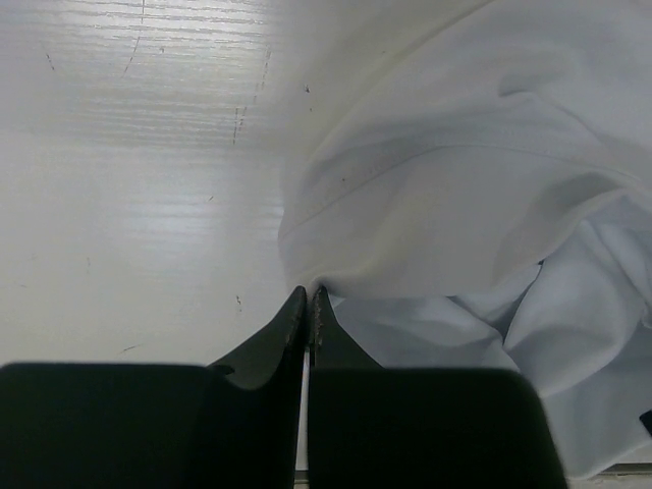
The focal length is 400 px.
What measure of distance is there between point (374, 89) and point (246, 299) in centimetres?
13.8

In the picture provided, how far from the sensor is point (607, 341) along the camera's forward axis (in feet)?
0.663

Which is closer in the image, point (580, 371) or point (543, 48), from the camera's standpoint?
point (543, 48)

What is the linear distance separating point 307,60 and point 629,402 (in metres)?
0.244

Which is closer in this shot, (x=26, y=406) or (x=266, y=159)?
(x=26, y=406)

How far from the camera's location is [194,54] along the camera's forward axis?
0.584 feet

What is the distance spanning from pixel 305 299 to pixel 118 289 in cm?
15.2

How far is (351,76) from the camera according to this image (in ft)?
0.612

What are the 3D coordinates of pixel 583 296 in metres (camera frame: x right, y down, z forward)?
(0.138, 0.027, 0.214)

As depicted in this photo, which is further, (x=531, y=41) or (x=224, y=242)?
(x=224, y=242)

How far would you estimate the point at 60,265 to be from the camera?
22.3 cm

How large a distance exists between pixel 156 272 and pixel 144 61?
0.111 metres

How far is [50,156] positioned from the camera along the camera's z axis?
0.195 metres

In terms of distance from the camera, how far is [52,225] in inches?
8.33

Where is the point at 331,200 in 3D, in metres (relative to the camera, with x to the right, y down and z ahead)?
(0.003, -0.024, 0.207)

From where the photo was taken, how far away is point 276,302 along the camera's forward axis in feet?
0.800

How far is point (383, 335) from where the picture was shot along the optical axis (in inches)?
9.03

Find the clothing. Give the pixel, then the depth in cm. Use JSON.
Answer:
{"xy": [458, 194], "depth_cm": 19.9}
